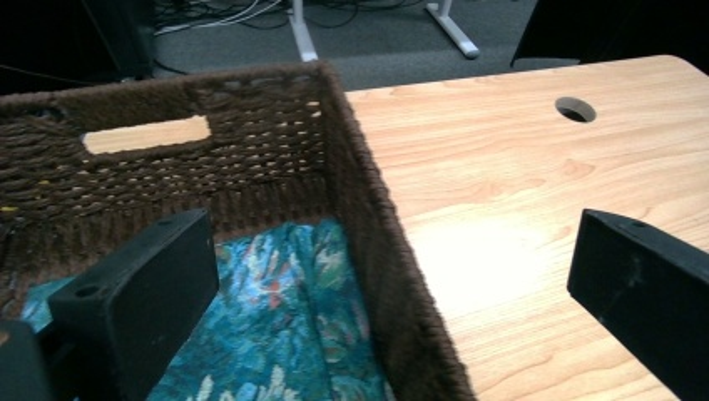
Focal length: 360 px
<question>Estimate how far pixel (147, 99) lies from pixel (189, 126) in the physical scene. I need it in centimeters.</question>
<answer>15.4 centimeters.</answer>
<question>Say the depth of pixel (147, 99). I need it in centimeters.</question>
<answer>23.0 centimeters.</answer>
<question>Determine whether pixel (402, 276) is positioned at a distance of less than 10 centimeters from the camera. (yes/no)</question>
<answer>No.</answer>
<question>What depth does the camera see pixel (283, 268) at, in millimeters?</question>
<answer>251 millimeters.</answer>
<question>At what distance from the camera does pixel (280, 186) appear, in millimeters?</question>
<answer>328 millimeters.</answer>
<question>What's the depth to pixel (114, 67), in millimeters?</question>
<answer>1132 millimeters.</answer>
